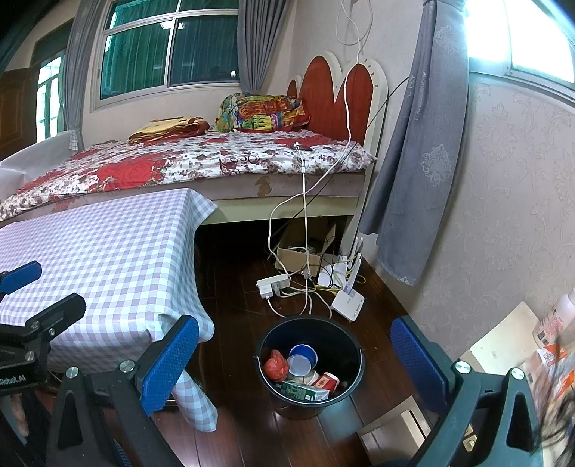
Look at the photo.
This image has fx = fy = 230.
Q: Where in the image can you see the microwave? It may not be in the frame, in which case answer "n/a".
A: n/a
Q: Point to a dark wooden floor. It may not be in the frame, in which case answer "n/a".
A: x=262, y=441
Q: Could you estimate how far point x=467, y=194 is from the camera? A rough figure will do.
A: I'd say 50 centimeters.
Q: Point to the bed. It may not be in the frame, in which case answer "n/a".
A: x=187, y=161
